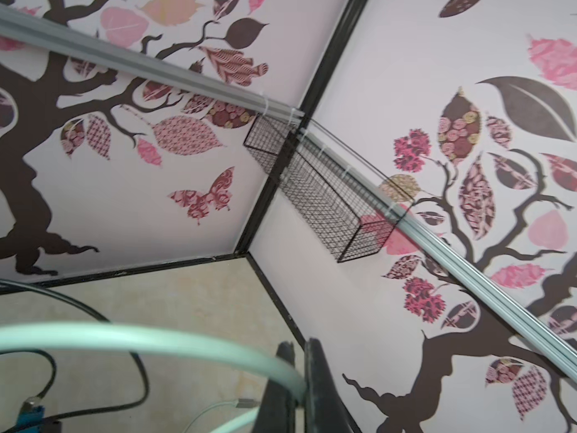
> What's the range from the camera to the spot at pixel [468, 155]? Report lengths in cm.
I'd say 49.6 cm.
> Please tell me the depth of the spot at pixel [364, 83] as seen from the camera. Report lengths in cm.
63.4 cm, roughly.
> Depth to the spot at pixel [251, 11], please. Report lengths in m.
Maybe 0.525 m.
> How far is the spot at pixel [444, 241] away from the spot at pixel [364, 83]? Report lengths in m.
I get 0.374 m.
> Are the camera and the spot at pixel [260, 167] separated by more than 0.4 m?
yes
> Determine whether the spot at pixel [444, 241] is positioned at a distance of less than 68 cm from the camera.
yes
